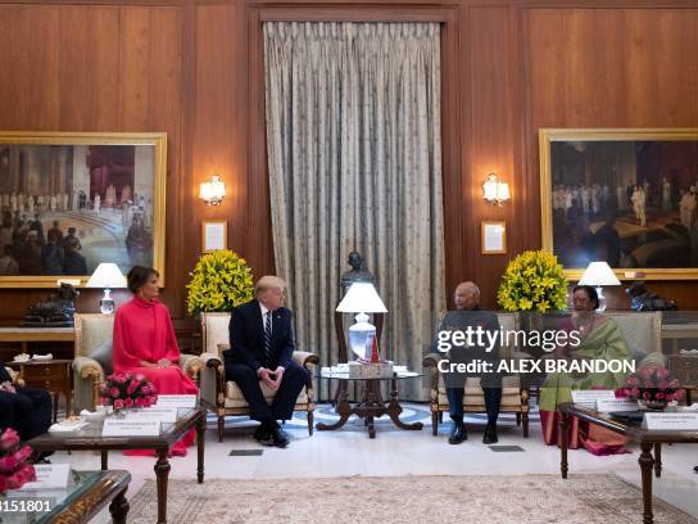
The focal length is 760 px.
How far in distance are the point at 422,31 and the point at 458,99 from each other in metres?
0.90

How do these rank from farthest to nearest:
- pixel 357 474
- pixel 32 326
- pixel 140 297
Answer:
pixel 32 326 → pixel 140 297 → pixel 357 474

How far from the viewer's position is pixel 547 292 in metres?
7.92

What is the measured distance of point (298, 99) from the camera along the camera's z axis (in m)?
8.71

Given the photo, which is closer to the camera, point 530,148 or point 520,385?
point 520,385

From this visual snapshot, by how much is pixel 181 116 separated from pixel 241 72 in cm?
84

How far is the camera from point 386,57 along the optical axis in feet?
29.0

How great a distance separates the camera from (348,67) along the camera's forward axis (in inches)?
345

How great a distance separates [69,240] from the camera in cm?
837

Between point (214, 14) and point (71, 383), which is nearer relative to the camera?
point (71, 383)

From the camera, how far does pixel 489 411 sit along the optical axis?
625 cm

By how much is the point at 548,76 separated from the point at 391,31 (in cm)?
189

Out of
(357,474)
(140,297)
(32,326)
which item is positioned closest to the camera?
(357,474)

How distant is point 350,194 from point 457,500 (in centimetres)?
491

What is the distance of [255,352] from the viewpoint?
6471 millimetres

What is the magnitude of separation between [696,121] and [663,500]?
5.89 metres

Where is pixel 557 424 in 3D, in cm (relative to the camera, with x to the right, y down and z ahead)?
(165, 129, 603)

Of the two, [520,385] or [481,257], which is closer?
[520,385]

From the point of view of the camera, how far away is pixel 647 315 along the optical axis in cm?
666

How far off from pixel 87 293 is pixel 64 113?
2.02m

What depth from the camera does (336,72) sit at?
877cm

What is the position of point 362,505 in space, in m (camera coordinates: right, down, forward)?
(0.07, 1.33, 4.16)

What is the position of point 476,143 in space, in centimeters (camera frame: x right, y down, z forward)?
(147, -136, 875)
